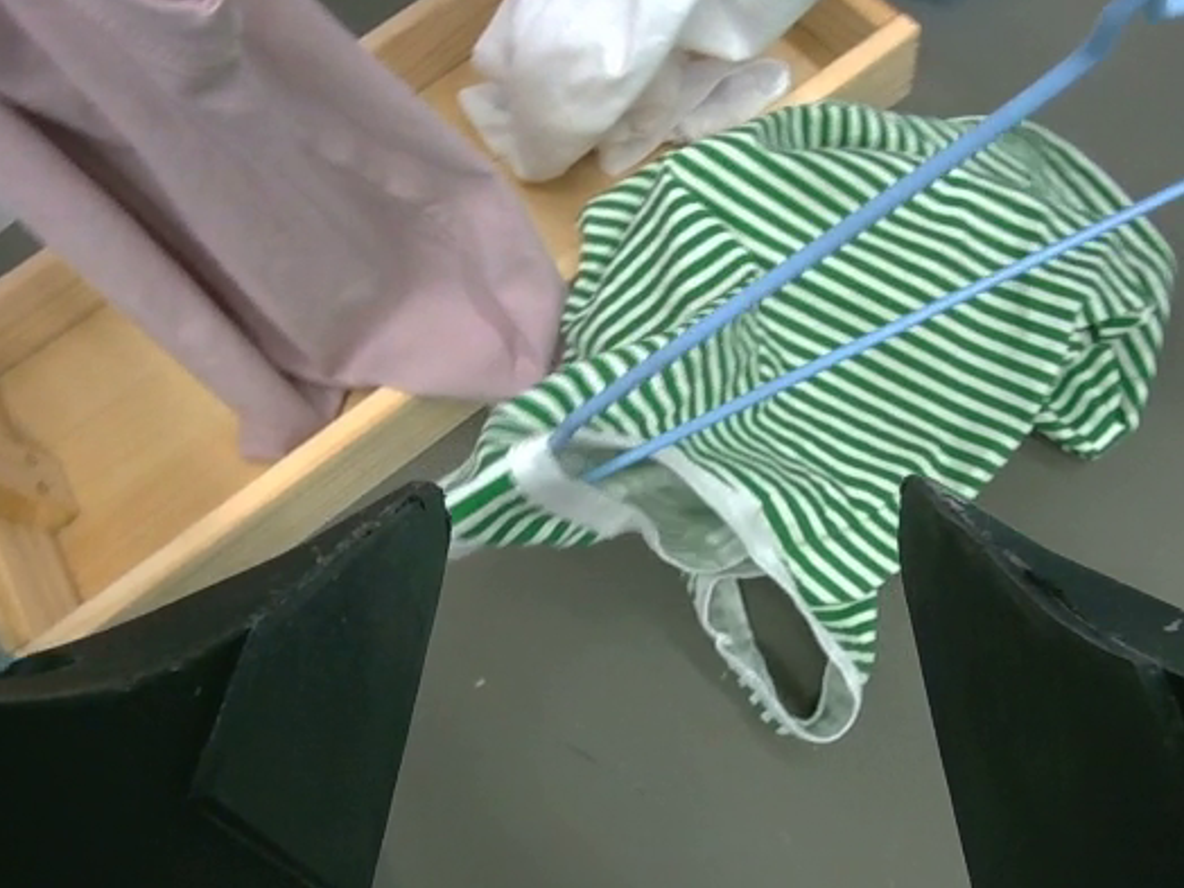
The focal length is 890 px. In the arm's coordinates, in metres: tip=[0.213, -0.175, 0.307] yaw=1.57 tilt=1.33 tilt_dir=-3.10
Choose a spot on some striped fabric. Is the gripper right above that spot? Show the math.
Striped fabric: pixel (782, 493)
Spot straight below the gripper: (772, 700)
Error right in the picture ≈ 0.012 m
Error up in the picture ≈ 0.077 m
Picture right, in the arm's axes = (cos(yaw), sin(yaw)) = (cos(1.57), sin(1.57)) = (0.001, 1.000)
Picture up, in the arm's axes = (-sin(yaw), cos(yaw)) = (-1.000, 0.001)
Move = error right × picture right + error up × picture up = 0.012 × (0.001, 1.000) + 0.077 × (-1.000, 0.001) = (-0.077, 0.012) m
Target = tip + move = (0.213, -0.175) + (-0.077, 0.012) = (0.136, -0.163) m
Distance to move = √((-0.077)² + 0.012²) = 0.078 m
Lined up (within 0.02 m)? 0.078 ≥ 0.02, so no
